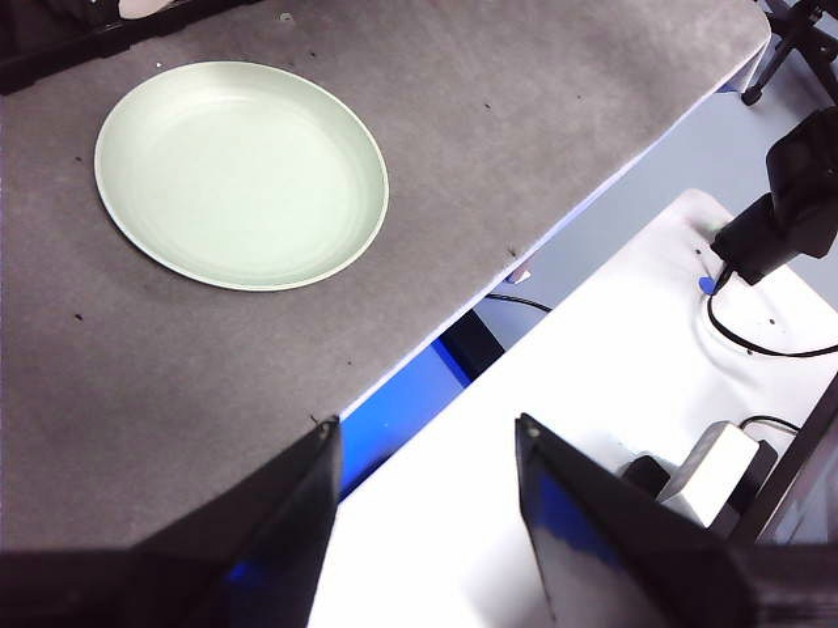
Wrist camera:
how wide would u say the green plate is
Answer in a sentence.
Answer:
My estimate is 200 millimeters.
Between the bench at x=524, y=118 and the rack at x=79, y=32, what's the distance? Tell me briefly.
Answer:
Somewhere around 375 millimeters.
